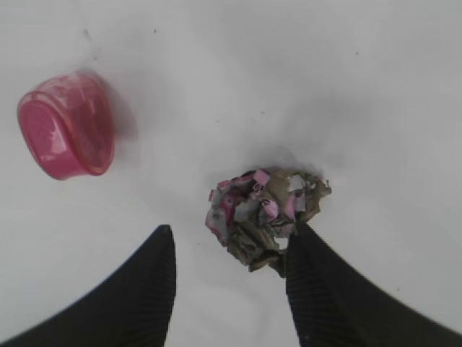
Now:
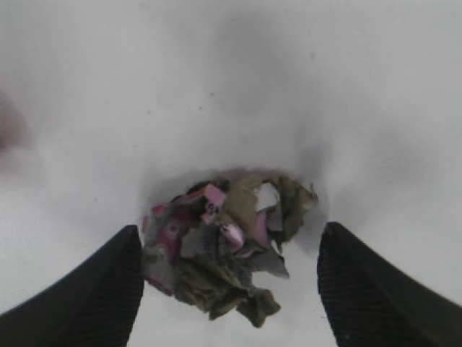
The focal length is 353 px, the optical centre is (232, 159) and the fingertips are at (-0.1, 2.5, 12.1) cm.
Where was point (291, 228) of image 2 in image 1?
[311, 210]
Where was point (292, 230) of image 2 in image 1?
[311, 212]
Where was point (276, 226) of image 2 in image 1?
[300, 207]
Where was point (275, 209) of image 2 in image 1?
[301, 194]
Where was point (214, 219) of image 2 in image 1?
[258, 195]
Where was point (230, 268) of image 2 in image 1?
[267, 232]
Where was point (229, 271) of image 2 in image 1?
[266, 234]
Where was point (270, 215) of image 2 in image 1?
[297, 198]
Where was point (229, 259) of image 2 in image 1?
[266, 226]
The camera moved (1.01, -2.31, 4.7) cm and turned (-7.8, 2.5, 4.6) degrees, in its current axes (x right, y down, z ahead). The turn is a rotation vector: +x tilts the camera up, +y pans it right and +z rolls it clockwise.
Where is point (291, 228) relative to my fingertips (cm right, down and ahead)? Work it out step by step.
Match in image 1: (311, 210)
Lens distortion: small
With the camera's turn undone = (311, 210) rotated by (7.8, -2.5, -4.6) degrees = (296, 156)
Disparity in y = 156 - 228 = -72 px
Pixels from centre = 156 - 159 = -3 px
Depth = (focal length * move down - pixels from centre * move ahead) / disparity = (353 * (-2.31) - (-3) * 4.7) / (-72) = (-815.43 - (-14.1)) / (-72) = -801.33 / (-72) = 11.1 cm
Right of the camera = (x - centre x) * depth / focal length = (291 - 232) * 11.1 / 353 = 1.9 cm
Down from the camera = (y - centre y) * depth / focal length = (228 - 159) * 11.1 / 353 = 2.2 cm
From the fingertips = (right, down, depth) - fingertips = (1.9, 2.2, 11.1) - (-0.1, 2.5, 12.1) = (2.0, -0.3, -1.0) cm
Would the fingertips close on that exact spot? yes
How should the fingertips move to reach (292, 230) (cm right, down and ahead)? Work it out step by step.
Match in image 1: (311, 212)
Lens distortion: small
With the camera's turn undone = (311, 212) rotated by (7.8, -2.5, -4.6) degrees = (296, 158)
Disparity in y = 158 - 230 = -72 px
Pixels from centre = 158 - 159 = -1 px
Depth = (focal length * move down - pixels from centre * move ahead) / disparity = (353 * (-2.31) - (-1) * 4.7) / (-72) = (-815.43 - (-4.7)) / (-72) = -810.73 / (-72) = 11.3 cm
Right of the camera = (x - centre x) * depth / focal length = (292 - 232) * 11.3 / 353 = 1.9 cm
Down from the camera = (y - centre y) * depth / focal length = (230 - 159) * 11.3 / 353 = 2.3 cm
From the fingertips = (right, down, depth) - fingertips = (1.9, 2.3, 11.3) - (-0.1, 2.5, 12.1) = (2.0, -0.2, -0.8) cm
Would the fingertips close on that exact spot? maybe
